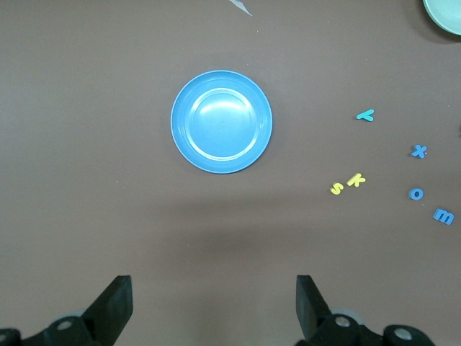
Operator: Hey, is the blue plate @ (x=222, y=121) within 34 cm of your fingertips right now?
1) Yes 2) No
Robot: 2) No
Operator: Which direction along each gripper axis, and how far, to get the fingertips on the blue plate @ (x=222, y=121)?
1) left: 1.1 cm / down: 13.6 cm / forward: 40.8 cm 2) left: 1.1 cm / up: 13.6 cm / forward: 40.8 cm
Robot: 2) left: 1.1 cm / up: 13.6 cm / forward: 40.8 cm
